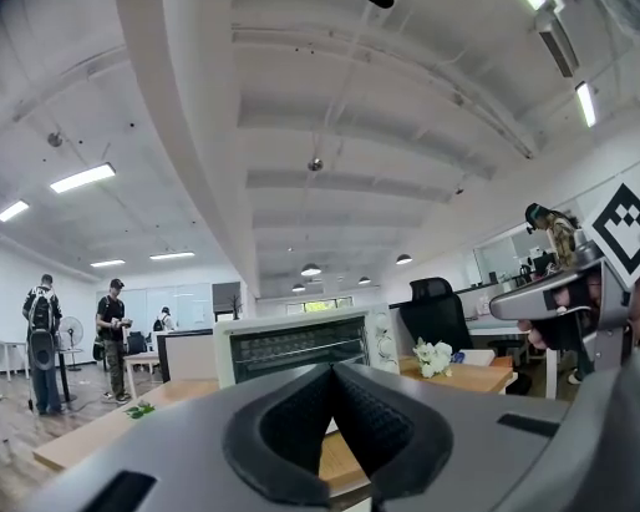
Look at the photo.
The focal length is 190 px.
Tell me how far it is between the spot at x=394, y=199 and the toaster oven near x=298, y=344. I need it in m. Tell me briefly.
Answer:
Best guess: 5.00m.
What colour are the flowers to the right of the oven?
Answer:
The flowers are white.
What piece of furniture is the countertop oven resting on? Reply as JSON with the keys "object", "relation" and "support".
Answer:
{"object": "countertop oven", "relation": "on", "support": "table"}
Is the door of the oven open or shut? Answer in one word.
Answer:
Shut
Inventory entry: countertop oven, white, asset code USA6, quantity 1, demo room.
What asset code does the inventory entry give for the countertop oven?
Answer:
Asset code USA6
